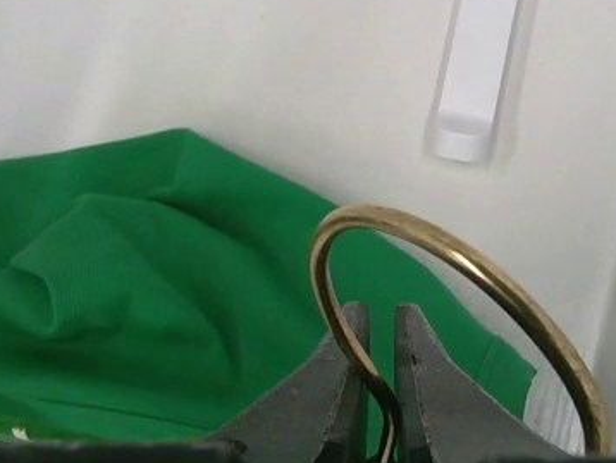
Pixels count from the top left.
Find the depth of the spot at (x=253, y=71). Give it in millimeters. 381
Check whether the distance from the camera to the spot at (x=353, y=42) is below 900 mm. Yes.
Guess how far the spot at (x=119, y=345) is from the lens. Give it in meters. 0.287
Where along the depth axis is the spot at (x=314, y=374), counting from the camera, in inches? 4.1
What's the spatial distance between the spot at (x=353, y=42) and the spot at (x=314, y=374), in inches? 11.8
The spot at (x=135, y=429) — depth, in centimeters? 27.6
